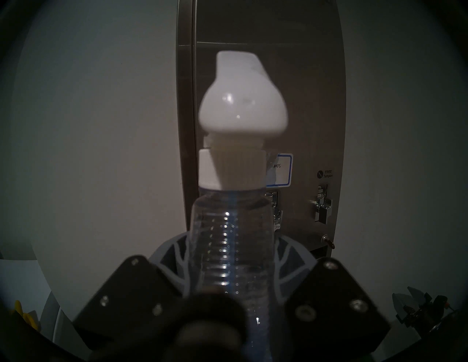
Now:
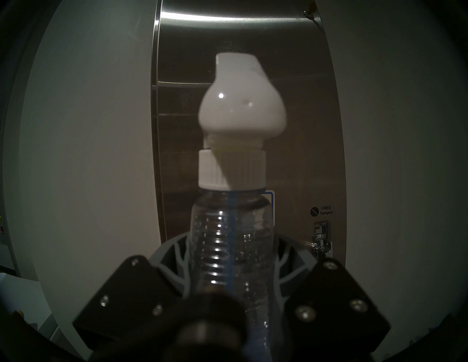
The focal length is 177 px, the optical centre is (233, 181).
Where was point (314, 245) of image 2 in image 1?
[315, 203]
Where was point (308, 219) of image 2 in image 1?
[314, 181]
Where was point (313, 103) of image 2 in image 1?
[326, 80]
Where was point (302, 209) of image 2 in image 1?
[311, 172]
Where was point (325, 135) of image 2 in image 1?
[333, 109]
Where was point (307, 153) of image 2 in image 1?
[319, 124]
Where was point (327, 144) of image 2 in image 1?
[334, 118]
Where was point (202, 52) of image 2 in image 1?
[238, 16]
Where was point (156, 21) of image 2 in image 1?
out of view
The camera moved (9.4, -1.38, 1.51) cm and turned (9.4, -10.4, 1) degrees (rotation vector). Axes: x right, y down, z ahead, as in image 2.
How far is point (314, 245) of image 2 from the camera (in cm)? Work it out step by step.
Match in image 1: (315, 203)
Lens distortion: small
Corrected for the turn = (315, 203) rotated by (-9.4, 10.4, -1) degrees = (363, 236)
Parallax in x = 363 − 314 = 49 px
Pixels from centre = 363 − 233 = 130 px
Depth = (focal length × move right − pixels from centre × move ahead) ÷ parallax = (177 × 9.4 − 130 × 1.51) ÷ 49 = (1663.8 − 196.3) ÷ 49 = 1467.5 ÷ 49 = 29.9 cm
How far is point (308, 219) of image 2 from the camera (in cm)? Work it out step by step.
Match in image 1: (314, 181)
Lens distortion: small
Corrected for the turn = (314, 181) rotated by (-9.4, 10.4, -1) degrees = (359, 210)
Parallax in x = 359 − 308 = 51 px
Pixels from centre = 359 − 233 = 126 px
Depth = (focal length × move right − pixels from centre × move ahead) ÷ parallax = (177 × 9.4 − 126 × 1.51) ÷ 51 = (1663.8 − 190.26) ÷ 51 = 1473.54 ÷ 51 = 28.9 cm
